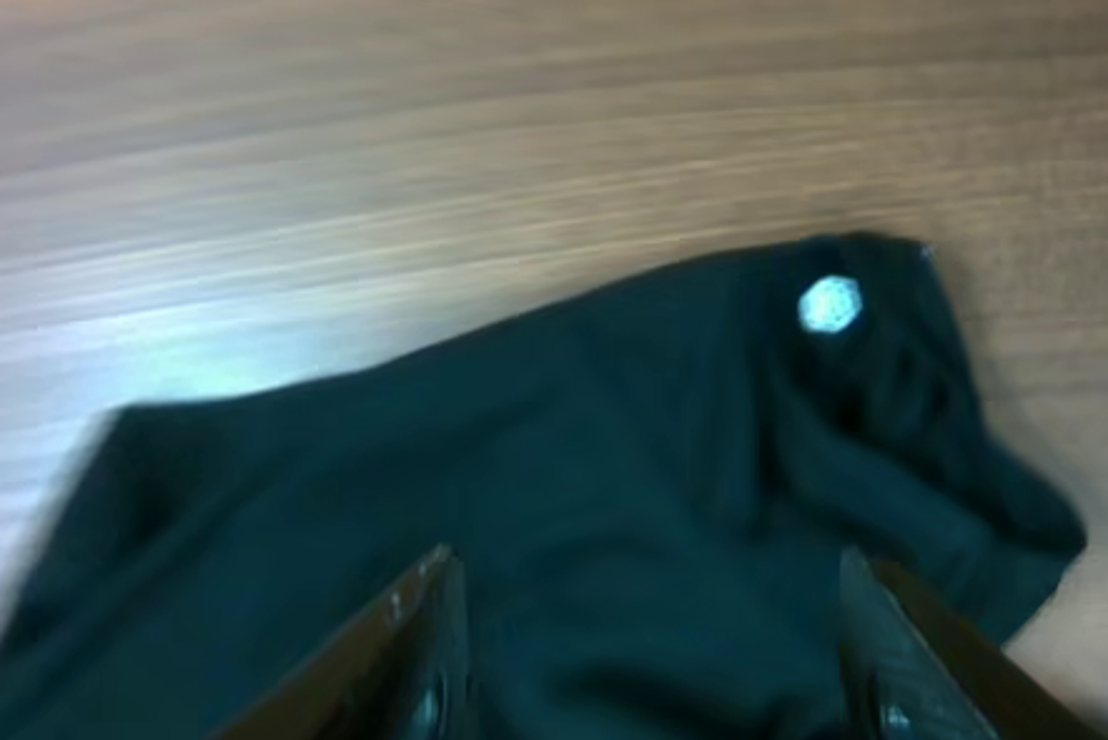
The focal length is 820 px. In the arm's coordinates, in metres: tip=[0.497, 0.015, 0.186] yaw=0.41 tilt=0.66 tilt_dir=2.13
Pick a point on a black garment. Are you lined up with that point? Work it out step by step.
Black garment: at (648, 445)
Spot straight below the gripper: (737, 516)
Offset right in the picture ≈ -0.031 m
Offset up in the picture ≈ 0.023 m
Picture right, in the arm's axes = (cos(yaw), sin(yaw)) = (cos(0.41), sin(0.41)) = (0.917, 0.399)
Picture up, in the arm's axes = (-sin(yaw), cos(yaw)) = (-0.399, 0.917)
Move = offset right · picture right + offset up · picture up = -0.031 · (0.917, 0.399) + 0.023 · (-0.399, 0.917) = (-0.038, 0.009) m
Target = tip + move = (0.497, 0.015) + (-0.038, 0.009) = (0.459, 0.024) m
Distance to move = √((-0.038)² + 0.009²) = 0.039 m
Lined up (within 0.02 m)? 0.039 ≥ 0.02, so no
